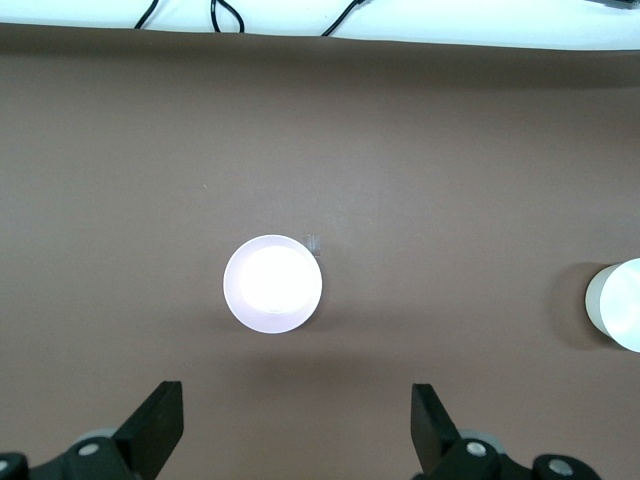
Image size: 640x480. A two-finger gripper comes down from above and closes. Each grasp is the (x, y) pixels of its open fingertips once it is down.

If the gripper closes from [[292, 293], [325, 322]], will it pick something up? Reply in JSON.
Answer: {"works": true}

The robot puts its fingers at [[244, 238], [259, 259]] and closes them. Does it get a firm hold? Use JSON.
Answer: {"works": true}

